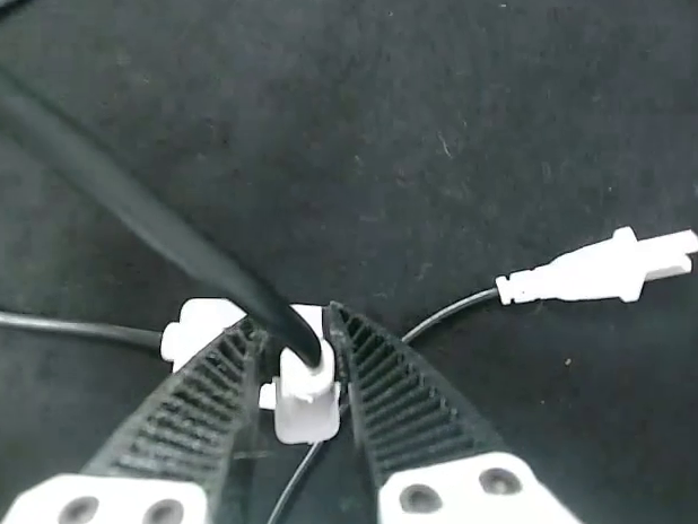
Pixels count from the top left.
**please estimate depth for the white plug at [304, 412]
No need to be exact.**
Around 12 centimetres

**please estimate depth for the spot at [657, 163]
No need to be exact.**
Around 16 centimetres

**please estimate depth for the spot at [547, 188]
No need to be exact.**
Around 16 centimetres

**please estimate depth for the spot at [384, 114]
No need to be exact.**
Around 17 centimetres

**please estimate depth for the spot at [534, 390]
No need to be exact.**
Around 16 centimetres

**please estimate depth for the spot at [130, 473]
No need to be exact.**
Around 8 centimetres

